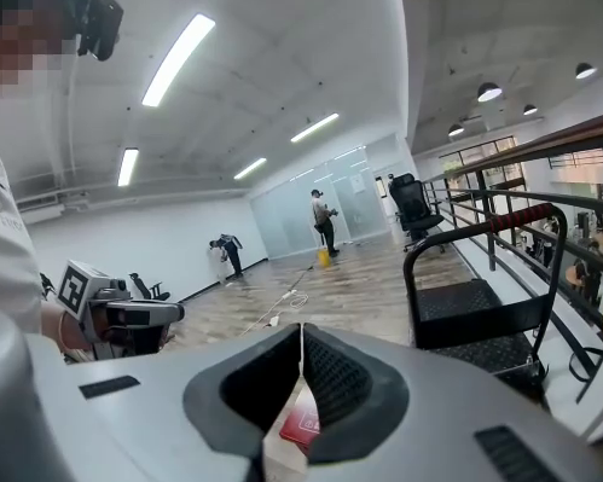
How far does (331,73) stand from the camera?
2.968 meters

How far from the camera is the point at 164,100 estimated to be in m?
2.248

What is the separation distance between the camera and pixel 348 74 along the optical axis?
3050mm

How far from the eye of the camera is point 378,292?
183.4cm

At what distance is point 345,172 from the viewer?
475.3 centimetres

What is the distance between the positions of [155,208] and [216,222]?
191.0 centimetres

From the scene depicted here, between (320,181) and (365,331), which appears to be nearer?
(365,331)

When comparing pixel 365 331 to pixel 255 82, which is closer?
pixel 365 331

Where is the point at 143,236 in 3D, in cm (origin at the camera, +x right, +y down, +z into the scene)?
(-389.5, -9.3, 368.6)

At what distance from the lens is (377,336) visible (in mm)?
1224

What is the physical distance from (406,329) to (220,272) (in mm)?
5262

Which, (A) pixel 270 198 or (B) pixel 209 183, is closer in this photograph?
(B) pixel 209 183

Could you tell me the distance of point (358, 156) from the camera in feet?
14.739

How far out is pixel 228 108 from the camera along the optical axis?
3.205 metres

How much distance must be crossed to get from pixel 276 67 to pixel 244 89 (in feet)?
2.507

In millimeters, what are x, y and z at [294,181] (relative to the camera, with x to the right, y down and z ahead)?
(-228, -1842, 5511)

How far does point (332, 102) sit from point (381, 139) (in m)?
1.638

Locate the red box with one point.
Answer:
(301, 427)
